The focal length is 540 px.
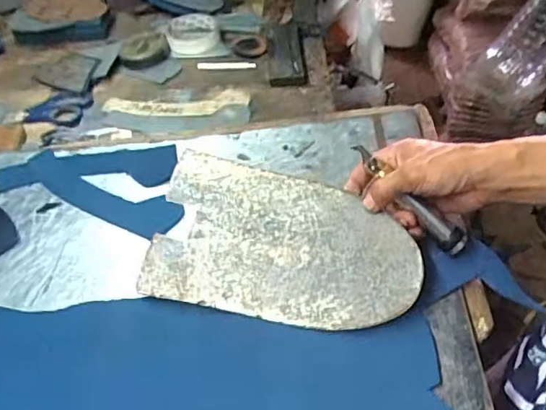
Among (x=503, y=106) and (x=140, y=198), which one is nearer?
(x=140, y=198)

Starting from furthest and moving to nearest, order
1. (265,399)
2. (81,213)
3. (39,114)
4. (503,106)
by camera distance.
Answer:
(503,106)
(39,114)
(81,213)
(265,399)

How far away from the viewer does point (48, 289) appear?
1.870 ft

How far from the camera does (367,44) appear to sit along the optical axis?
1127 millimetres

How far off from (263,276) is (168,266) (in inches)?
3.77

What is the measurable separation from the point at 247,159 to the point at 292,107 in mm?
132

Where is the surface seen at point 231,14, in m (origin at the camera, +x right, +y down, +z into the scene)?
(-0.073, -0.341, 0.973)

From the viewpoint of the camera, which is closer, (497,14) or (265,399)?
(265,399)

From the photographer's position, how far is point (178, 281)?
0.530m

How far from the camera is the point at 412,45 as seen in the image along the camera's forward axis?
232.3 centimetres

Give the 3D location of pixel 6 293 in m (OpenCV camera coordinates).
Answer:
(-0.273, 0.091, 0.572)

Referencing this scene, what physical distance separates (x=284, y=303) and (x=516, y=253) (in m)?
1.339

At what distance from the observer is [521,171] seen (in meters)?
0.443

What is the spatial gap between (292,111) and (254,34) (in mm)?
231

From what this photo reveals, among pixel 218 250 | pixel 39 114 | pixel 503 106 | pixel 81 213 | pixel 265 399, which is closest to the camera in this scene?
pixel 265 399

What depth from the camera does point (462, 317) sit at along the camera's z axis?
49.0 cm

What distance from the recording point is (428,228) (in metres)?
0.515

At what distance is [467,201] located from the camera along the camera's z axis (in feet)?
1.562

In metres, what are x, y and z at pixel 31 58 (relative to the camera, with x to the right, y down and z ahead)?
(-0.384, -0.233, 0.883)

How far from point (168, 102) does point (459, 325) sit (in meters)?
0.506

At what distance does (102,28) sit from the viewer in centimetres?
94.7

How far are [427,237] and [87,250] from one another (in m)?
0.359

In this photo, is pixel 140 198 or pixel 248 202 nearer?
pixel 248 202
